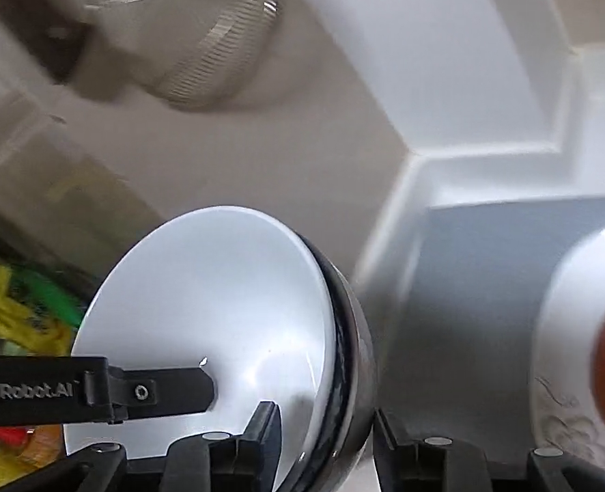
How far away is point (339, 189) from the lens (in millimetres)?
434

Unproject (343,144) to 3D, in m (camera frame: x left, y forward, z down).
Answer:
(-0.035, 0.436, -0.089)

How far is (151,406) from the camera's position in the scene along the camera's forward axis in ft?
0.562

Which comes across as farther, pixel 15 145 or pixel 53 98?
pixel 15 145

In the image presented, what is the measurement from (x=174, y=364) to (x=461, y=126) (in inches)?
14.10

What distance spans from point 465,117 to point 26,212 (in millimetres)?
446

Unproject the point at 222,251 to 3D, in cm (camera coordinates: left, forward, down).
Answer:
(2.9, 18.3, 0.2)

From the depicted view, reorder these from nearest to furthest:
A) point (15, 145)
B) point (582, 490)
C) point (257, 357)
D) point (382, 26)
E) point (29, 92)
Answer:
point (582, 490), point (257, 357), point (29, 92), point (15, 145), point (382, 26)

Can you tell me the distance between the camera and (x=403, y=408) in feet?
1.288

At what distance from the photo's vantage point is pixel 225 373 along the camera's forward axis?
0.644 ft

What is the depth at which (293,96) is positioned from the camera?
1.284 ft

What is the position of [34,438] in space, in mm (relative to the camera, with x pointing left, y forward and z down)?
(314, 498, 214)

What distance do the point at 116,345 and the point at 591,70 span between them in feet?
1.685

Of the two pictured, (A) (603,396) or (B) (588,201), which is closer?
(A) (603,396)

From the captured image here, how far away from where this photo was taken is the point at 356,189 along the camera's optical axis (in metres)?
0.450

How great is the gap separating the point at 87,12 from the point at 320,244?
0.256 m

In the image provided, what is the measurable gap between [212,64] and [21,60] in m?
0.121

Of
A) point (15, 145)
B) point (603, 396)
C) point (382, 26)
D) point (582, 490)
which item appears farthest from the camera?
point (382, 26)

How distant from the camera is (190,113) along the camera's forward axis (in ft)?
1.079

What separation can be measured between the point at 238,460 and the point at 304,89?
1.143 ft

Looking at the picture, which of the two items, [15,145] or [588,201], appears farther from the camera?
[588,201]

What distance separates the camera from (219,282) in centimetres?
19.0

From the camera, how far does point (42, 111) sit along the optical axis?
263 millimetres
